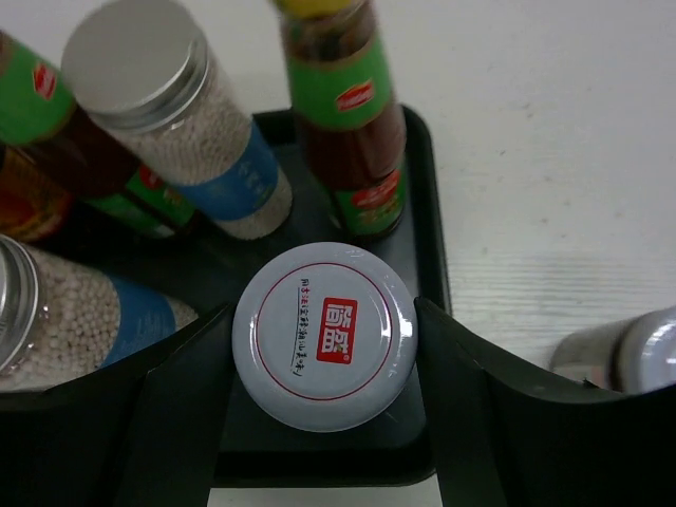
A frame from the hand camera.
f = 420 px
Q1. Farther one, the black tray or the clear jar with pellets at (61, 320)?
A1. black tray

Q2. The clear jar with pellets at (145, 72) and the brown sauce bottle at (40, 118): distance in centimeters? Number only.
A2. 5.7

